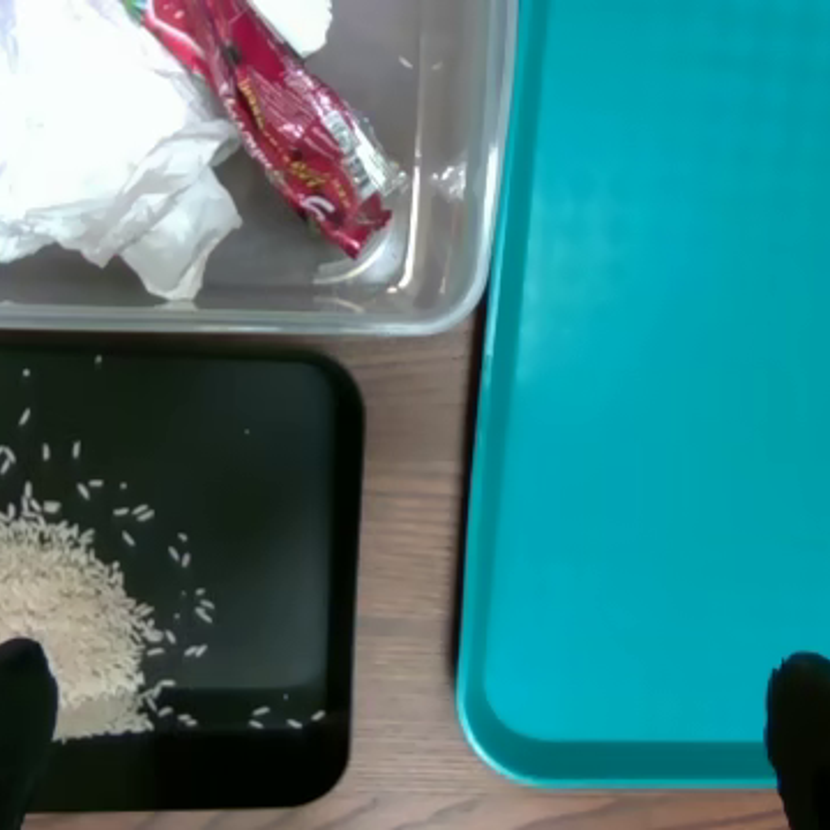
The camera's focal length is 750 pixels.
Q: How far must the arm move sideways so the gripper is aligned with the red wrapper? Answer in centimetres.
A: Left by 3.2 cm.
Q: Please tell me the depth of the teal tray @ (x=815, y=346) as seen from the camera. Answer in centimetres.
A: 33.3 cm.
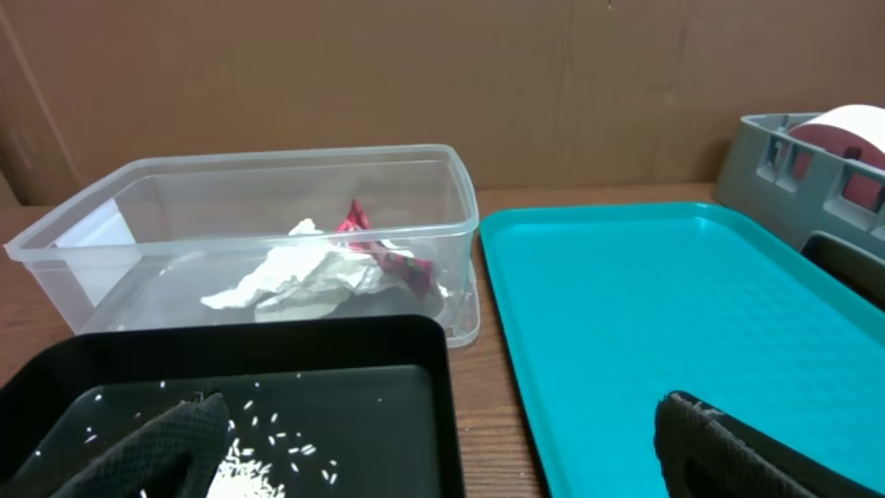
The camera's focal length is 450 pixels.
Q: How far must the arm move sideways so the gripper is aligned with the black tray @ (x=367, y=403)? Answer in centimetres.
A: Left by 5.2 cm.
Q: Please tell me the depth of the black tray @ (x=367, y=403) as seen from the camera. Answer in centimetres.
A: 30.4 cm.
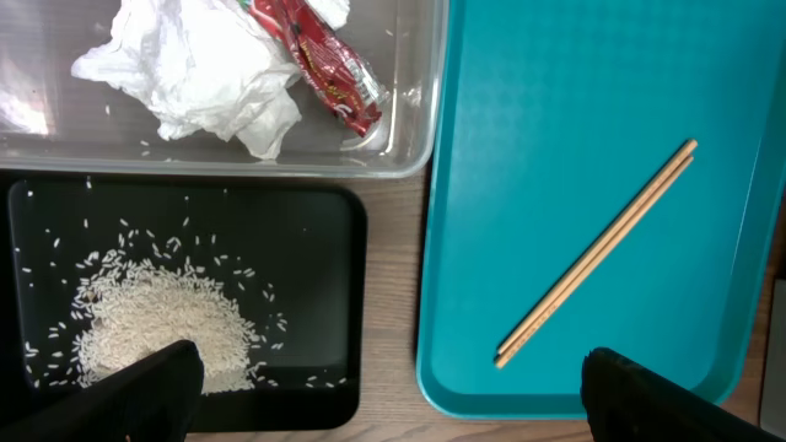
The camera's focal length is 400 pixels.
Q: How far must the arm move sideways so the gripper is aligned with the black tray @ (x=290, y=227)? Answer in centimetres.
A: Left by 8.1 cm.
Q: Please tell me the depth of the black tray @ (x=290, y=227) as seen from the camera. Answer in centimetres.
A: 31.1 cm.
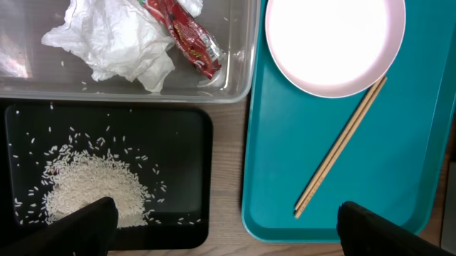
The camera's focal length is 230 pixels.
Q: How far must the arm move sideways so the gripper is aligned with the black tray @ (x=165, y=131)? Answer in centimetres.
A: Left by 8.4 cm.
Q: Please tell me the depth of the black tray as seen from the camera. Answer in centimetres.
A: 31.1 cm.
